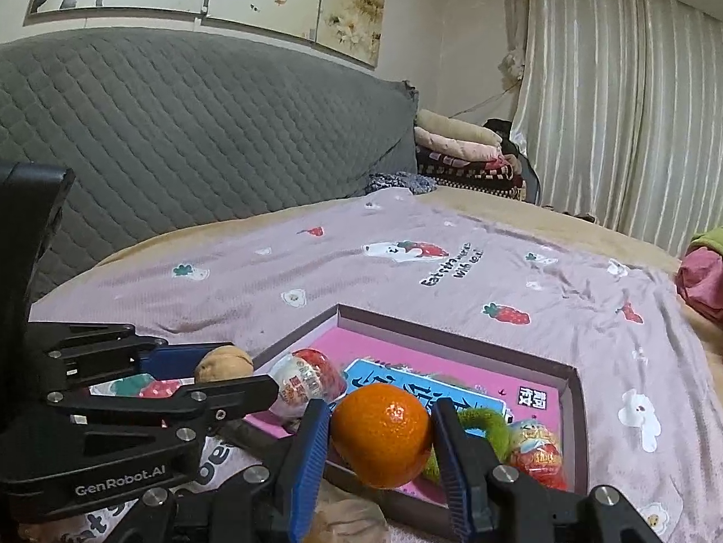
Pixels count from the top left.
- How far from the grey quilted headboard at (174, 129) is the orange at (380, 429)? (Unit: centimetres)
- 88.7 cm
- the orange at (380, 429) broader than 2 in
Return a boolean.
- false
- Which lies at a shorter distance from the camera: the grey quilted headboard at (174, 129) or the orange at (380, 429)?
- the orange
